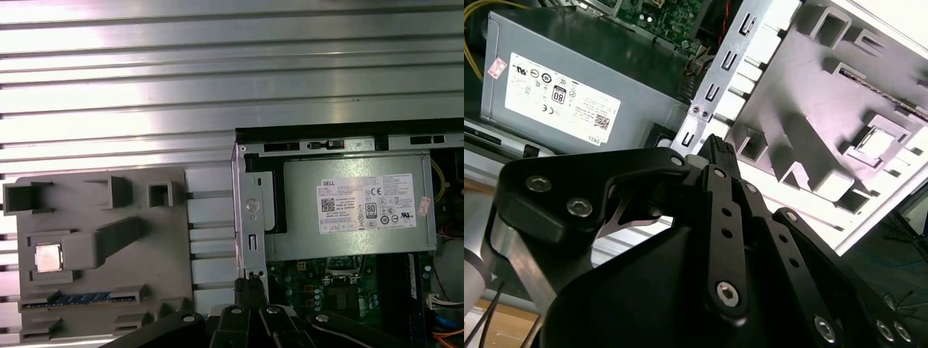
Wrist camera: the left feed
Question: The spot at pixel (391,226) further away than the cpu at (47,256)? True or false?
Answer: false

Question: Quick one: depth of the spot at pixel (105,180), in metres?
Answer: 0.339 metres

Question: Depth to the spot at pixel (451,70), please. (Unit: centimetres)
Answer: 39.3 centimetres

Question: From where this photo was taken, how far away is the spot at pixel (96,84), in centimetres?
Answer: 38.3 centimetres

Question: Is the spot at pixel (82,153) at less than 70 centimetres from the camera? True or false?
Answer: true

